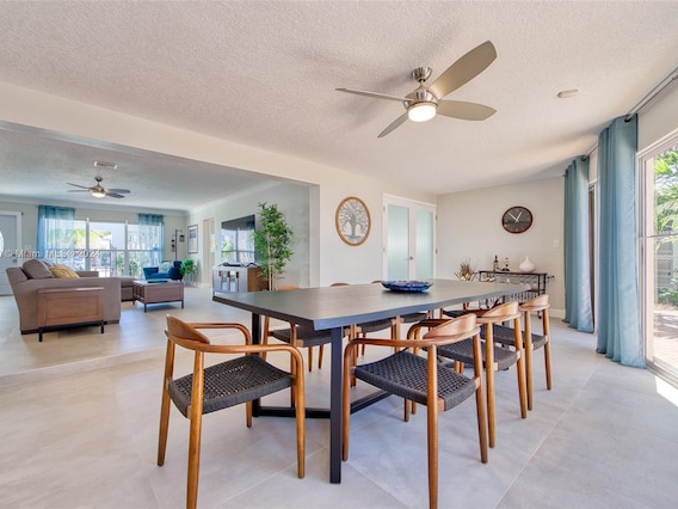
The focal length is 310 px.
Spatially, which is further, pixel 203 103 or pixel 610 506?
pixel 203 103

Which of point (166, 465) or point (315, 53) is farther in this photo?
point (315, 53)

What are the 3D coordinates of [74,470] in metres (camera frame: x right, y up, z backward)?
(-1.26, -1.03, -1.44)

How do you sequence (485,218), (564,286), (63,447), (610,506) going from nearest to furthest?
(610,506)
(63,447)
(564,286)
(485,218)

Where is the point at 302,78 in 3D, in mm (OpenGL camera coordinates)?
(-273, 1301, -2277)

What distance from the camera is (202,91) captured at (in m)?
2.44

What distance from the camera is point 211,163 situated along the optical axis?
3411mm

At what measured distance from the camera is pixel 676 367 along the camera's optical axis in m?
2.65

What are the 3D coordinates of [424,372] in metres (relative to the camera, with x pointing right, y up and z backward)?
(0.42, -0.58, -1.55)

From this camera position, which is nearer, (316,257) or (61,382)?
(61,382)

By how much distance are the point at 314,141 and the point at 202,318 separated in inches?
123

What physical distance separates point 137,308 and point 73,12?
5.29 meters

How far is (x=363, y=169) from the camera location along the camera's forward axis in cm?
472

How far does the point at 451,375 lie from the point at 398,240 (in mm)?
4525

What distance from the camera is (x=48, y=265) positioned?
439 cm

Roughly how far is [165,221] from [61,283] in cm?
629

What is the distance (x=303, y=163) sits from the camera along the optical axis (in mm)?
4298

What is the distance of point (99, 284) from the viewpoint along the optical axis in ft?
13.4

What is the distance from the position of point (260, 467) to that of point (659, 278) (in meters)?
3.67

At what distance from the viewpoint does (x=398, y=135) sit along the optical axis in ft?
11.2

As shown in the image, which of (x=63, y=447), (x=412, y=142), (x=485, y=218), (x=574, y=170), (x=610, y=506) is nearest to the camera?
(x=610, y=506)

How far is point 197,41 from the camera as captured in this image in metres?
1.86

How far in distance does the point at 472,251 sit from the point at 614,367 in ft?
11.9
